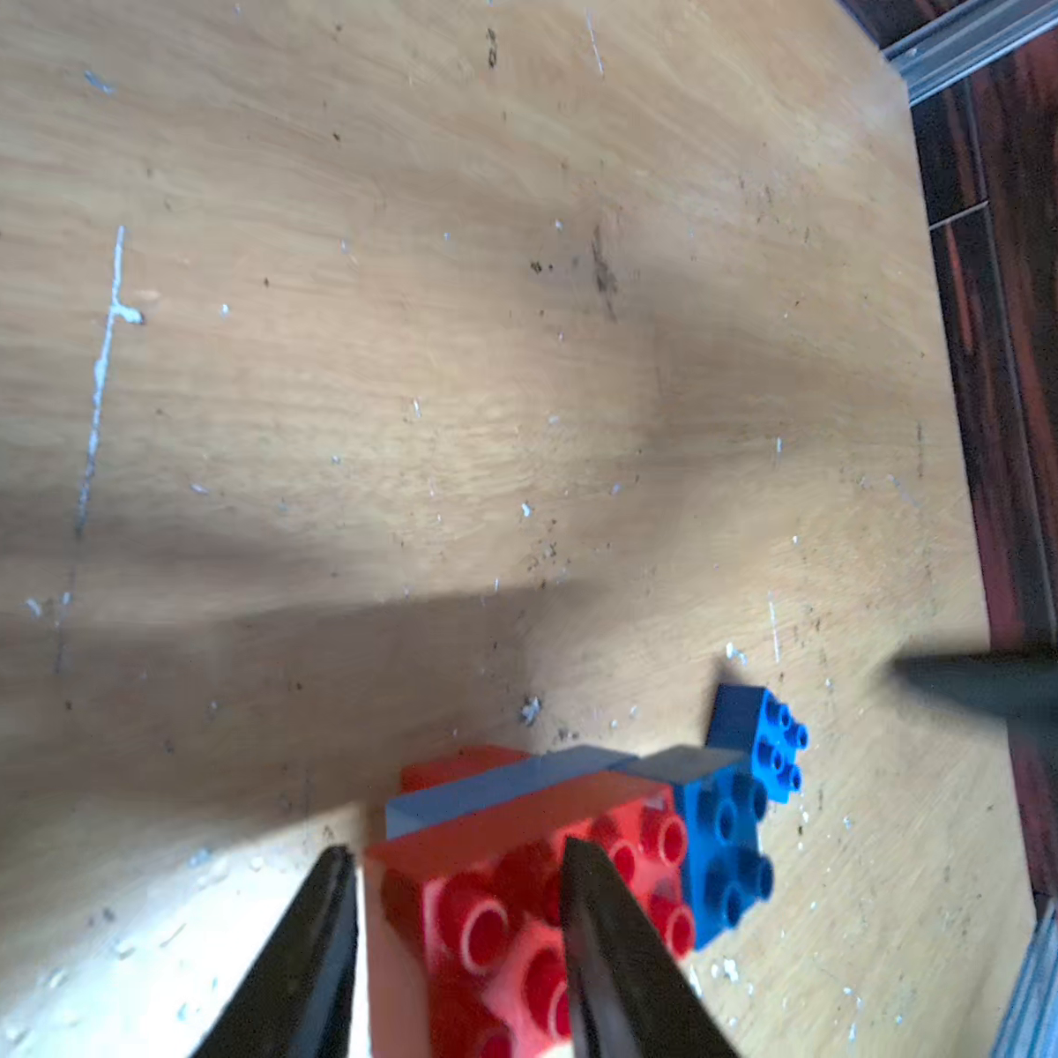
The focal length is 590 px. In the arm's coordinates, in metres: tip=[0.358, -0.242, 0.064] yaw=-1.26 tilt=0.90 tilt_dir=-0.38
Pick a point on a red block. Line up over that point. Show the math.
Red block: pixel (467, 887)
Spot straight below the gripper: (448, 870)
Gap right in the picture: about -0.003 m
Gap up in the picture: about 0.000 m
Picture right, in the arm's axes = (cos(yaw), sin(yaw)) = (cos(-1.26), sin(-1.26)) = (0.306, -0.952)
Picture up, in the arm's axes = (-sin(yaw), cos(yaw)) = (0.952, 0.306)
Move = gap right * picture right + gap up * picture up = -0.003 * (0.306, -0.952) + 0.000 * (0.952, 0.306) = (-0.001, 0.003) m
Goal = tip + move = (0.358, -0.242) + (-0.001, 0.003) = (0.357, -0.239) m
Length of the move = sqrt((-0.001)^2 + 0.003^2) = 0.003 m
Lined up before moving (within 0.02 m)? 0.003 < 0.02, so yes
